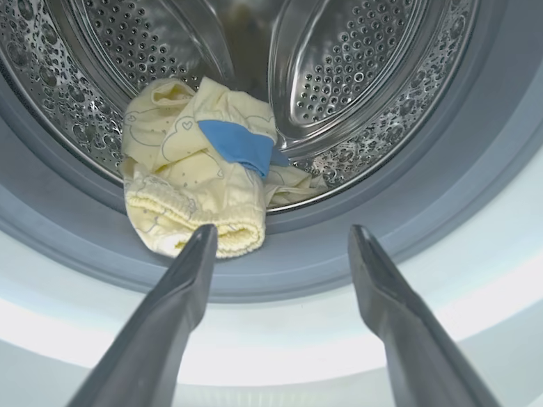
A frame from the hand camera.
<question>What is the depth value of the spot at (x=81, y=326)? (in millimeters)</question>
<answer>Roughly 252 millimeters.</answer>
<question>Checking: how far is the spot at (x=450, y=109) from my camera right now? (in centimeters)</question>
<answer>It's about 19.5 centimeters away.</answer>
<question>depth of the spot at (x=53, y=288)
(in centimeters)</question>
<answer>Approximately 22.9 centimeters.</answer>
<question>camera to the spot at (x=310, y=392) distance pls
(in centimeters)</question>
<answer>The spot at (x=310, y=392) sits about 28.1 centimeters away.</answer>
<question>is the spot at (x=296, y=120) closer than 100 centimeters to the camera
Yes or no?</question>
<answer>Yes</answer>
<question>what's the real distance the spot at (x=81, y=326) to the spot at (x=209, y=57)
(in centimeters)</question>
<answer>Just about 37.6 centimeters.</answer>
